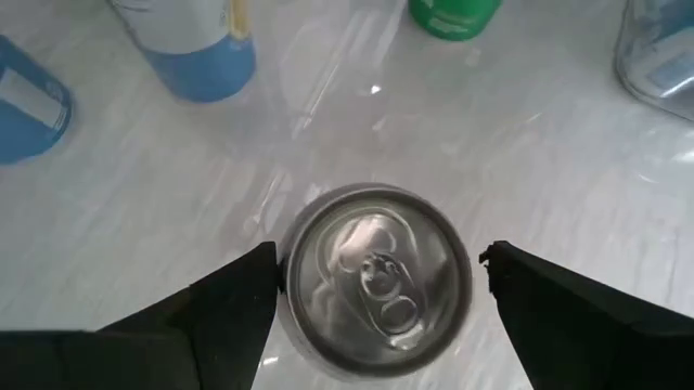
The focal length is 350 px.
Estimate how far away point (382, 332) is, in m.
0.10
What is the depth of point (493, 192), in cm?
24.7
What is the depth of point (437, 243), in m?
0.11
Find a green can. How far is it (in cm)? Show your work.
Location: (453, 20)
Edge pixels: (415, 20), (489, 20)
Size in the image = 489 − 415 = 74 px
True size ≈ 5.2 cm
Distance = focal length × true size / size in the image = 350 × 5.2 / 74 = 24.6 cm
